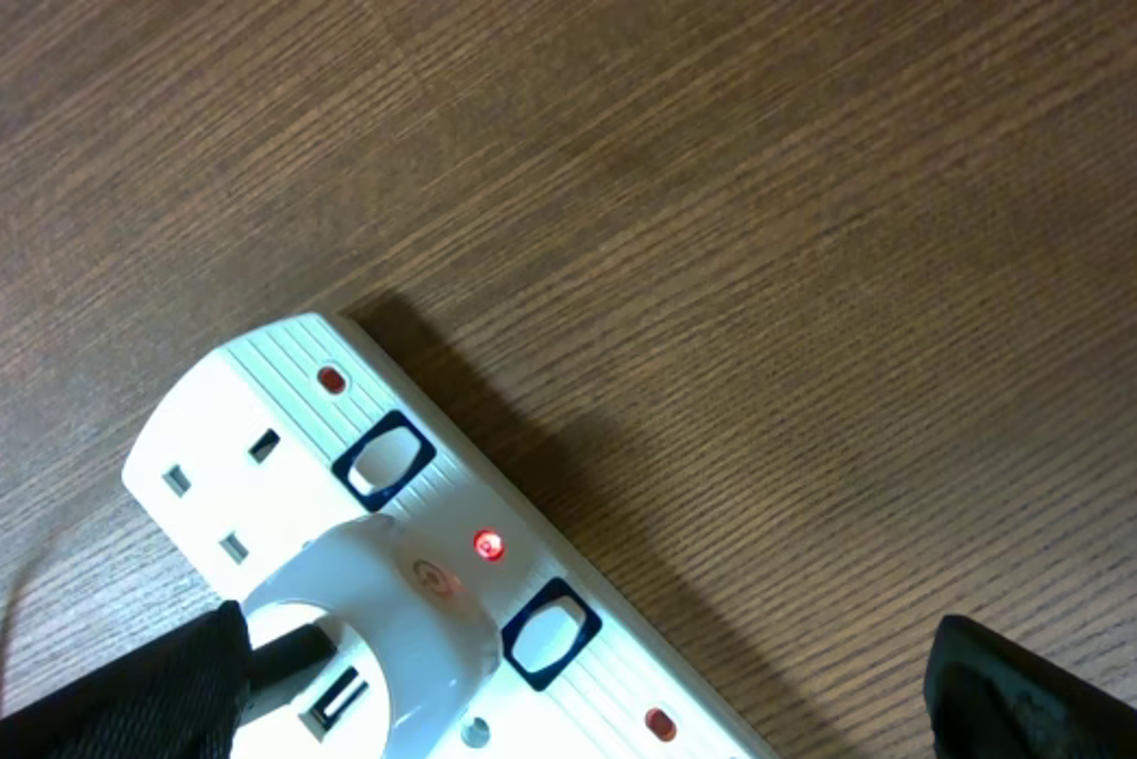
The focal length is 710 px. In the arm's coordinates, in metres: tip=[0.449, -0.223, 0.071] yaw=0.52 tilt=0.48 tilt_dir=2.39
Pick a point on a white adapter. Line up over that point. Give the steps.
White adapter: at (414, 710)
Where the gripper would land: (640, 541)
Offset right in the picture: about -0.035 m
Offset up in the picture: about -0.020 m
Picture right, in the arm's axes = (cos(yaw), sin(yaw)) = (cos(0.52), sin(0.52)) = (0.868, 0.497)
Picture up, in the arm's axes = (-sin(yaw), cos(yaw)) = (-0.497, 0.868)
Move = offset right * picture right + offset up * picture up = -0.035 * (0.868, 0.497) + (-0.020) * (-0.497, 0.868) = (-0.020, -0.035) m
Target = tip + move = (0.449, -0.223) + (-0.020, -0.035) = (0.429, -0.258) m
Length of the move = sqrt((-0.020)^2 + (-0.035)^2) = 0.040 m
Already lined up (within 0.02 m)? 0.040 >= 0.02, so no
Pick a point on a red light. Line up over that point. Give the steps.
Red light: at (488, 540)
Where the gripper would land: (640, 541)
Offset right in the picture: about -0.032 m
Offset up in the picture: about 0.003 m
Picture right, in the arm's axes = (cos(yaw), sin(yaw)) = (cos(0.52), sin(0.52)) = (0.868, 0.497)
Picture up, in the arm's axes = (-sin(yaw), cos(yaw)) = (-0.497, 0.868)
Move = offset right * picture right + offset up * picture up = -0.032 * (0.868, 0.497) + 0.003 * (-0.497, 0.868) = (-0.029, -0.013) m
Target = tip + move = (0.449, -0.223) + (-0.029, -0.013) = (0.420, -0.236) m
Length of the move = sqrt((-0.029)^2 + (-0.013)^2) = 0.032 m
Already lined up (within 0.02 m)? 0.032 >= 0.02, so no
